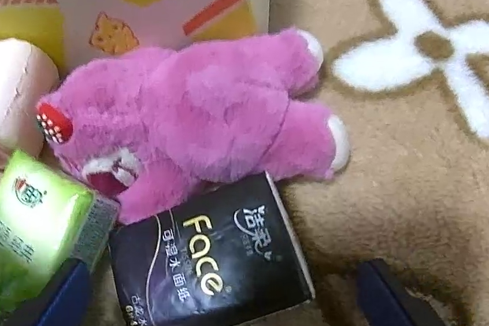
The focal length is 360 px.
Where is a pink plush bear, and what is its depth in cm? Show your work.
Location: (147, 126)
Edge pixels: (175, 51), (204, 182)
Span in pixels = sqrt((204 - 175)^2 + (182 - 51)^2) = 134 px
Actual span ≈ 4.8 cm
Distance from the camera = focal length * actual span / span in pixels = 360 * 4.8 / 134 = 12.9 cm
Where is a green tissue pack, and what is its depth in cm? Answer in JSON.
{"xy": [44, 217], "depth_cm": 11.7}
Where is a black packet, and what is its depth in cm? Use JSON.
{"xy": [218, 261], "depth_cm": 11.1}
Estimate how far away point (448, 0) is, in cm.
14.4
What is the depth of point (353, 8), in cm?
15.6
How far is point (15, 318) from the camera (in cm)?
7.8
